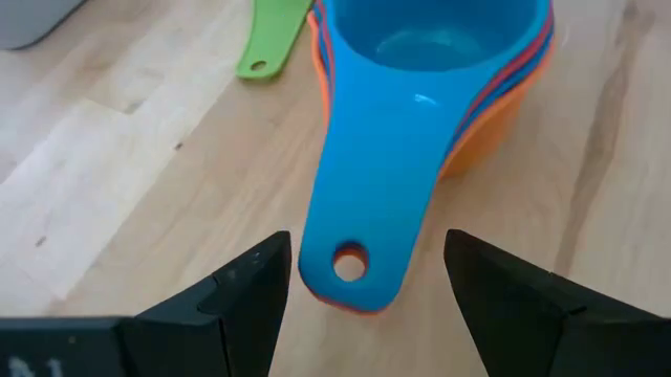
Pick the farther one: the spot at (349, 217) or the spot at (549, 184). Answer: spot at (549, 184)
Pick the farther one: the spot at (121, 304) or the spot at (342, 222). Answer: spot at (121, 304)
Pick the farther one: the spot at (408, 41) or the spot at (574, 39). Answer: spot at (574, 39)
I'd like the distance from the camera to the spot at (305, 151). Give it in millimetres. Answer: 175
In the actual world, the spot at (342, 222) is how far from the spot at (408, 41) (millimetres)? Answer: 96
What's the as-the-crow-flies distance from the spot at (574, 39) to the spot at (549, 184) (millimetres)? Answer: 91
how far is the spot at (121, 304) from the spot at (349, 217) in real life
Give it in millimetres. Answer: 128
